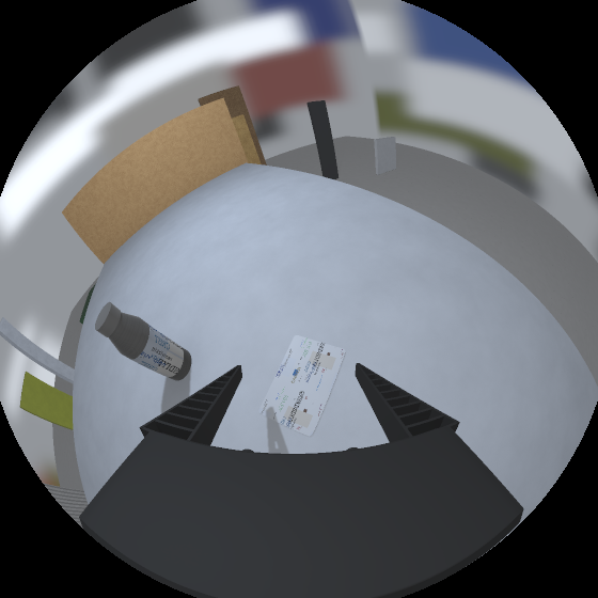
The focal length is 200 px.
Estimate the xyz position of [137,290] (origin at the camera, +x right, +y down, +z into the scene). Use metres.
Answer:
(-0.365, -0.018, 0.338)

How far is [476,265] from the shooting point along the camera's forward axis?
0.619 feet

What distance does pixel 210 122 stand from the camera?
0.548m

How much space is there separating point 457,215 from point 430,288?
1943mm

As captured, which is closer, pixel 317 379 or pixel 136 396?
pixel 317 379

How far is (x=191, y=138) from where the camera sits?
0.555 metres

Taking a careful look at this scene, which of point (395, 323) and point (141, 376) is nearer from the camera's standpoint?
point (395, 323)

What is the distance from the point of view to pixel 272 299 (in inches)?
9.11

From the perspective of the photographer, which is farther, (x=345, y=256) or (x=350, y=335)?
(x=345, y=256)

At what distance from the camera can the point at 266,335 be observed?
20.5 cm

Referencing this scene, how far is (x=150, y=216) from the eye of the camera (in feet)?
2.188

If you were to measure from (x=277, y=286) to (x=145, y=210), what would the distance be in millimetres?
869

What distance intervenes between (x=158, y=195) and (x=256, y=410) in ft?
3.109

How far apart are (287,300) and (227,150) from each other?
2.914 feet

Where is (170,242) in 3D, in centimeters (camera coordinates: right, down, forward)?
(-33.6, -14.6, 42.3)

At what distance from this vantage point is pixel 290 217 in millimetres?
334

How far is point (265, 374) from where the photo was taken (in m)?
0.179
